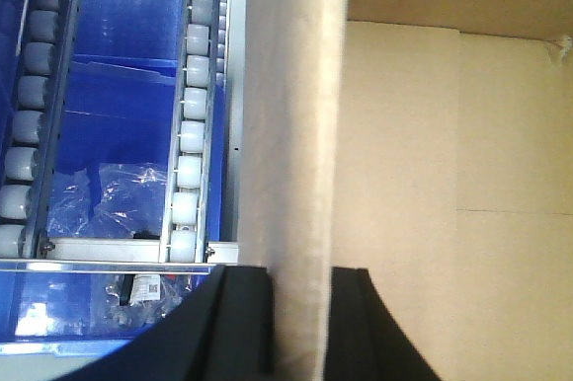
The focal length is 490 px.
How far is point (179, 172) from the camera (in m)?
0.47
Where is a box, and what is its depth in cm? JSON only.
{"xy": [291, 124], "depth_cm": 9.7}
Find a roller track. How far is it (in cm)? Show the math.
Position in the image: (185, 124)
Opposite edges: (174, 117), (212, 121)
Apparent size = √((212 − 174)² + (121 − 117)²) = 38 px
Physical size ≈ 3.7 cm
Distance from the camera = focal length × physical size ÷ apparent size = 490 × 3.7 ÷ 38 = 47.7 cm
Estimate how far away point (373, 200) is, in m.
0.33
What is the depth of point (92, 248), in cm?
45.5
